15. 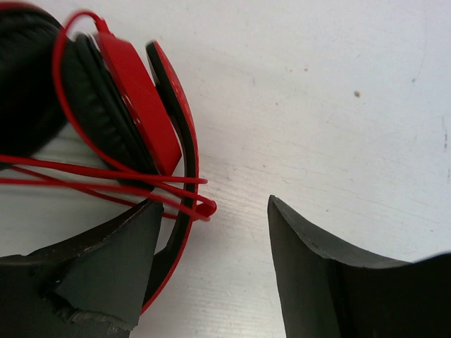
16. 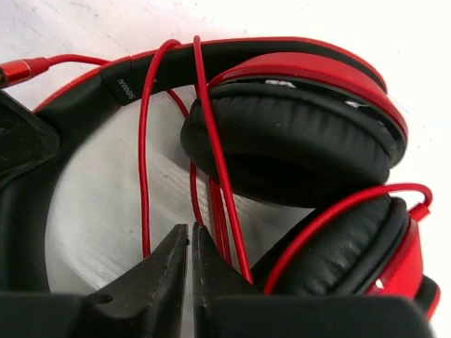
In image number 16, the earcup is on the right.
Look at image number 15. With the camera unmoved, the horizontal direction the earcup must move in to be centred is right.
